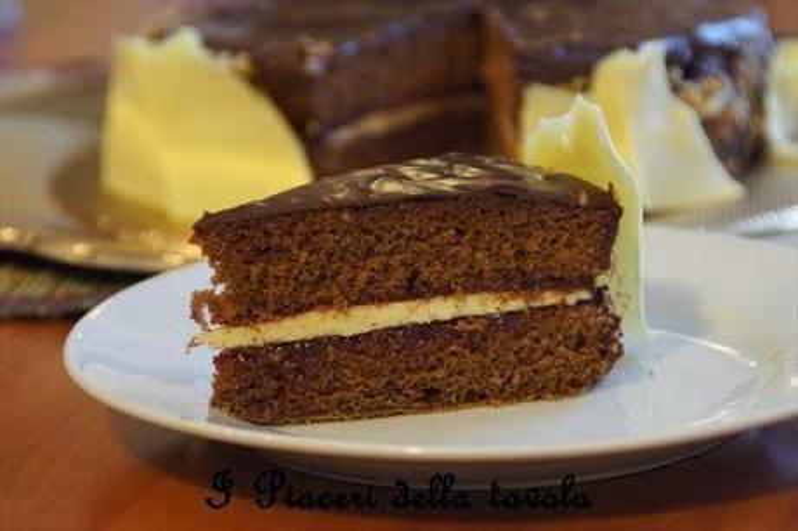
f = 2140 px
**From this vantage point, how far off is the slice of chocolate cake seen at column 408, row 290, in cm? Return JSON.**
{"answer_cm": 53.7}

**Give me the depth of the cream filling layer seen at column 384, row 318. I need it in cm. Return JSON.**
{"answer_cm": 53.7}

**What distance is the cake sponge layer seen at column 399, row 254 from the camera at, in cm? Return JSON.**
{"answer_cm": 53.3}

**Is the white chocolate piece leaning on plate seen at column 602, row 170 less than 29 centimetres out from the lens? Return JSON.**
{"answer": false}

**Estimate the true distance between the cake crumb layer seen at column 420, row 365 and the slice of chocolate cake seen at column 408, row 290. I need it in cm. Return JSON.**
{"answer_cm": 1.9}

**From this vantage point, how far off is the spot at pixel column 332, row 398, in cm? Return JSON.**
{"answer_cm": 53.0}

